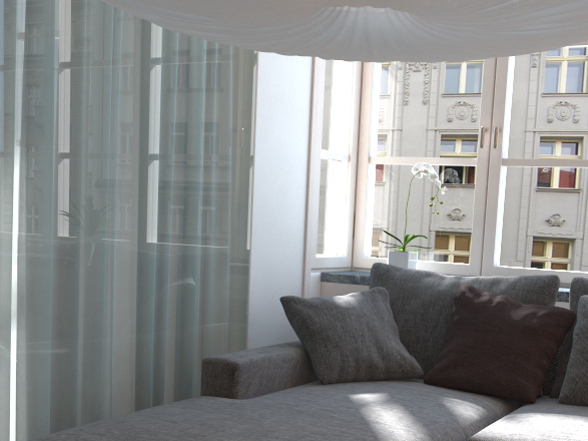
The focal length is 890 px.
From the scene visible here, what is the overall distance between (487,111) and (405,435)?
6.89ft

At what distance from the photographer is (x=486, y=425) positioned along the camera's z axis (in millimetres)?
2944

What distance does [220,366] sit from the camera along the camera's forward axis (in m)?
3.04

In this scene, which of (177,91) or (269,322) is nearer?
(177,91)

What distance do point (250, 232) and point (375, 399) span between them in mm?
1026

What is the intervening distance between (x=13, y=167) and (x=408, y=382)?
1.65 m

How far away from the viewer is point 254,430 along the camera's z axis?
248 centimetres

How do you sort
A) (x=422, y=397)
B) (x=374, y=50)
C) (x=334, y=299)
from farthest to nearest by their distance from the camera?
(x=334, y=299), (x=422, y=397), (x=374, y=50)

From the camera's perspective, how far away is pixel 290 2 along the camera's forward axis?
5.77ft

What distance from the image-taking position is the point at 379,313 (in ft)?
11.7

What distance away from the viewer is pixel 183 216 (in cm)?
333

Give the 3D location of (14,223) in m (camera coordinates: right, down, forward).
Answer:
(-0.81, 0.01, 2.64)

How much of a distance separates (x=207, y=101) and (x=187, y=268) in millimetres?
629

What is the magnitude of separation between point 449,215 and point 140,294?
61.6 meters

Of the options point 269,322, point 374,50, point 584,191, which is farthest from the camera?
point 584,191

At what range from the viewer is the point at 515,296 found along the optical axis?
11.4 feet

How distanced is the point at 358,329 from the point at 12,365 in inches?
52.9

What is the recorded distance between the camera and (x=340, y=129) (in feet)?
128

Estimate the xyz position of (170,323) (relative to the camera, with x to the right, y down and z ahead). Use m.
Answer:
(-0.45, 0.38, 3.28)

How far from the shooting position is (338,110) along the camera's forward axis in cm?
3893

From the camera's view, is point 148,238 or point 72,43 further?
point 148,238

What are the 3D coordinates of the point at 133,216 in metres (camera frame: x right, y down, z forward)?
(-0.55, -0.01, 3.09)

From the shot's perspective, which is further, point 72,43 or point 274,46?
point 72,43
